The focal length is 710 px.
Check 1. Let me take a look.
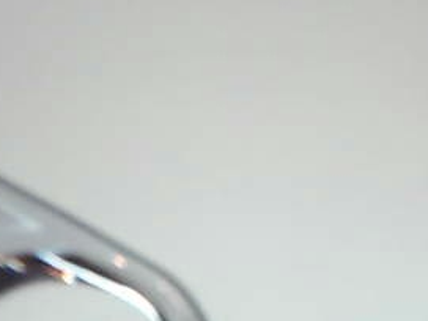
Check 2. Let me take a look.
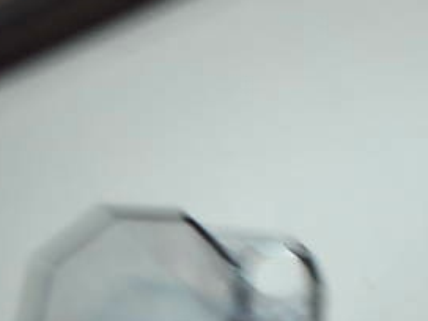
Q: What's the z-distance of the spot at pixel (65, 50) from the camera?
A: Relative to the camera, the spot at pixel (65, 50) sits at a depth of 18.1 in.
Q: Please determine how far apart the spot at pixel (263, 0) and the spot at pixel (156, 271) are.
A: The vector from the spot at pixel (263, 0) to the spot at pixel (156, 271) has a length of 7.2 in.
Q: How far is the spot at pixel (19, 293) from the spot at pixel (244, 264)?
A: The distance separating the spot at pixel (19, 293) and the spot at pixel (244, 264) is roughly 4.7 in.
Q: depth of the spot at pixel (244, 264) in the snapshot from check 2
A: Along the camera's viewing axis, the spot at pixel (244, 264) in the snapshot from check 2 is 14.1 in out.
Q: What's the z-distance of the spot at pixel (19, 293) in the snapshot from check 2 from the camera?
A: The distance between the lens and the spot at pixel (19, 293) in the snapshot from check 2 is 14.8 in.
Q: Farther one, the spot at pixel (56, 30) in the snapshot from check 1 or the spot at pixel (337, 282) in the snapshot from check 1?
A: Of the spot at pixel (56, 30) in the snapshot from check 1 and the spot at pixel (337, 282) in the snapshot from check 1, the more remote from the camera is the spot at pixel (56, 30) in the snapshot from check 1.
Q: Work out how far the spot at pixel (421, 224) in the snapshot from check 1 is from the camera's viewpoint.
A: Relative to the camera, the spot at pixel (421, 224) in the snapshot from check 1 sits at a depth of 8.6 in.
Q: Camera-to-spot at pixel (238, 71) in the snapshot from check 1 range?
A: The z-distance from the camera to the spot at pixel (238, 71) in the snapshot from check 1 is 10.2 in.
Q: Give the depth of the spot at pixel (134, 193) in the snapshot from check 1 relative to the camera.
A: The scene depth at the spot at pixel (134, 193) in the snapshot from check 1 is 8.5 in.
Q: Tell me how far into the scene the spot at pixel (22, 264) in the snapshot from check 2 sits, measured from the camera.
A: The spot at pixel (22, 264) in the snapshot from check 2 has a depth from the camera of 15.1 in.
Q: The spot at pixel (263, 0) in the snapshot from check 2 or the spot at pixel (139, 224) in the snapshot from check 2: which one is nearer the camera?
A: Between the spot at pixel (263, 0) in the snapshot from check 2 and the spot at pixel (139, 224) in the snapshot from check 2, the one that comes first in depth is the spot at pixel (139, 224) in the snapshot from check 2.
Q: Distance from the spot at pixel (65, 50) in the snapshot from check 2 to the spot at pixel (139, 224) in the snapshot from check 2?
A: The Euclidean distance from the spot at pixel (139, 224) in the snapshot from check 2 to the spot at pixel (65, 50) in the snapshot from check 2 measures 5.4 in.
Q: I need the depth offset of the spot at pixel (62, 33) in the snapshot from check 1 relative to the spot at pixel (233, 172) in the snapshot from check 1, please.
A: Taking the spot at pixel (233, 172) in the snapshot from check 1 as the reference, the spot at pixel (62, 33) in the snapshot from check 1 is farther away by 1.5 in.
